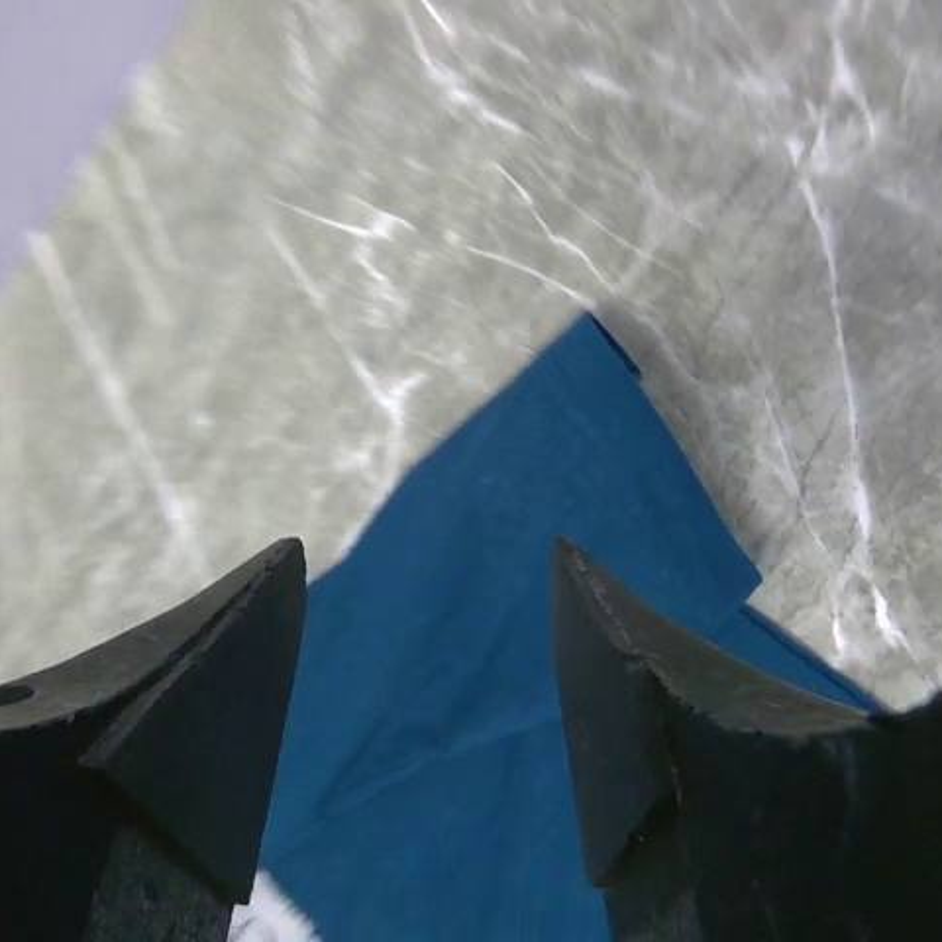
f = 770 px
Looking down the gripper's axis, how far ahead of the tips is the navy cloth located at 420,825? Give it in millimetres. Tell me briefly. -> 10 mm forward.
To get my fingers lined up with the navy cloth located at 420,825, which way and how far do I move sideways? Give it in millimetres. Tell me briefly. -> I'd say 7 mm left.
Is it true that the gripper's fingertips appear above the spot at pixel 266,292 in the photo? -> No.
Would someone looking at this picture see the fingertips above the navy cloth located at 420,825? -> Yes.
